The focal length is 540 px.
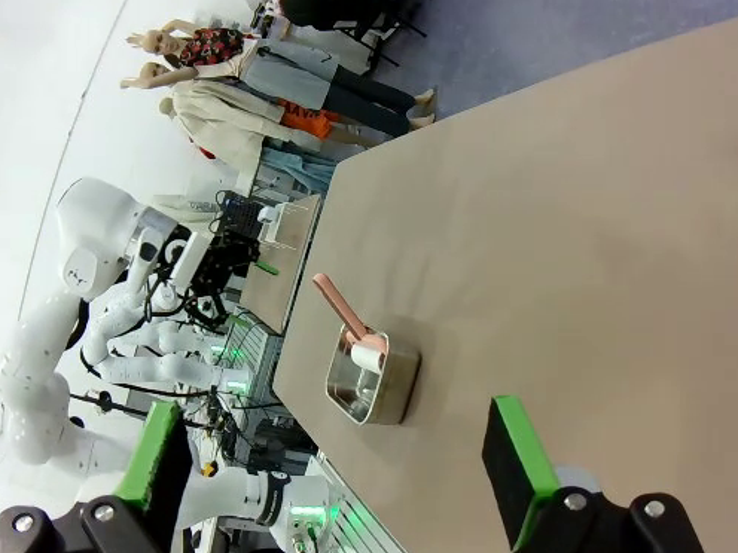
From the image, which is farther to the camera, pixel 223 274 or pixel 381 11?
pixel 381 11

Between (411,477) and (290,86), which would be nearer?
(411,477)

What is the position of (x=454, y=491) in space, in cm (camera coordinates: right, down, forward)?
(9.5, 23.4, 55.5)

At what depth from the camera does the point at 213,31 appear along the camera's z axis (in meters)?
2.526

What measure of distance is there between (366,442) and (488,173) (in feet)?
1.372

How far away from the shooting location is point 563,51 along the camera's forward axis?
6.616ft

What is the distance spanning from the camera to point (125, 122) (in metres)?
4.568

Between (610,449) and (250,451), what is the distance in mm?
1909

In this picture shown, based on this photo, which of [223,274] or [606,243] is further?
[223,274]

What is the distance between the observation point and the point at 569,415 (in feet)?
1.466

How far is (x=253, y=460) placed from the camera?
209.9 cm

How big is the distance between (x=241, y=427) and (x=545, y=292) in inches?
72.16

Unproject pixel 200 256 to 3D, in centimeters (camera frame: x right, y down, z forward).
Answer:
(-22.2, -2.6, 68.8)

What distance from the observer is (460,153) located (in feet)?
2.508

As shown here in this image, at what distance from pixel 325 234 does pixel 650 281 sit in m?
0.927

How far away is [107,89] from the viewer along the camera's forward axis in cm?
445.7

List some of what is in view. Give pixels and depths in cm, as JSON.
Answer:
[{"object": "pan", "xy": [390, 385], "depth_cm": 67.5}]

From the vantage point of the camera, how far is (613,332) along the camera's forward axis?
0.428 meters
